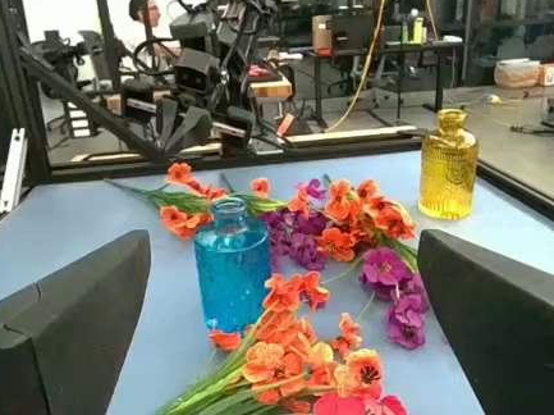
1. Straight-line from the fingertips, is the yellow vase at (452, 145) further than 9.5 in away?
Yes.
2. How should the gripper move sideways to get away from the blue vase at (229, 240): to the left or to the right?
Right.
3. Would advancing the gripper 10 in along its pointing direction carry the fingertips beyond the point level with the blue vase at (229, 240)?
Yes.
